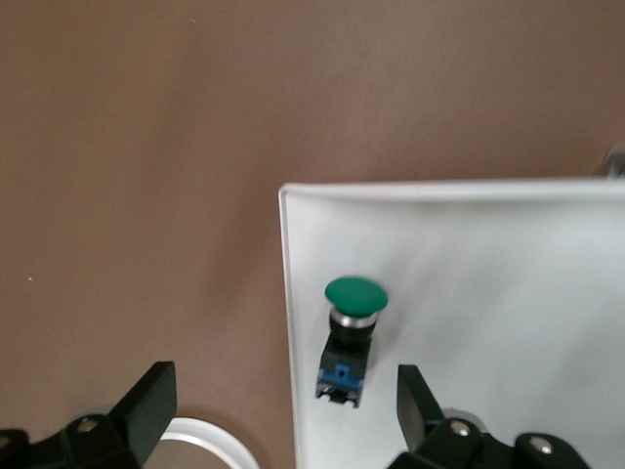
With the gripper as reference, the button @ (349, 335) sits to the right.
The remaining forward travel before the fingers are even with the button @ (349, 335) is 110 millimetres.
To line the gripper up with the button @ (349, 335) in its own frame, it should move 37 millimetres right and 26 millimetres down.
